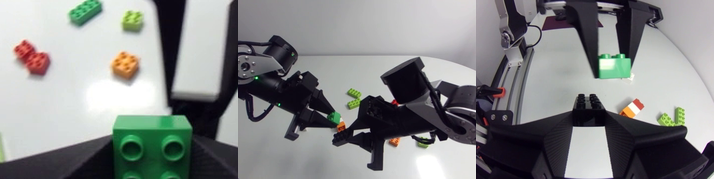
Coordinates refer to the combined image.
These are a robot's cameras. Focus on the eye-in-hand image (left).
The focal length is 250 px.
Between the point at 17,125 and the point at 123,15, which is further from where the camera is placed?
the point at 123,15

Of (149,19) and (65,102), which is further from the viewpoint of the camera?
(149,19)

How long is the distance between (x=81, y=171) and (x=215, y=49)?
0.368 m

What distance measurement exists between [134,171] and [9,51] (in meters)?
0.406

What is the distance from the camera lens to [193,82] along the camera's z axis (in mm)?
342

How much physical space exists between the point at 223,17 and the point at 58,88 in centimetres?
32.3

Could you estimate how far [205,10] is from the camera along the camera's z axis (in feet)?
1.430

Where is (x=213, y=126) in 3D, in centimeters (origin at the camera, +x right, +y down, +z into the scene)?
(5.9, 2.4, 14.4)

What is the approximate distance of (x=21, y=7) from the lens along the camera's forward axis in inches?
20.00

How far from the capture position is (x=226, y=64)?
0.464 ft

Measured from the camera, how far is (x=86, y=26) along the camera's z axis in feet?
1.437

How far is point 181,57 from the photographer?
37.1 centimetres

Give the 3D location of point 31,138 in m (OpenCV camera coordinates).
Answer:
(-0.120, 0.067, 0.316)

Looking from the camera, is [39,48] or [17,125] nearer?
[17,125]

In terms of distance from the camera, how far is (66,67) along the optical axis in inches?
15.11

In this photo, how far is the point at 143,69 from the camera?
0.366 m

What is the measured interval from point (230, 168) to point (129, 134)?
47 millimetres

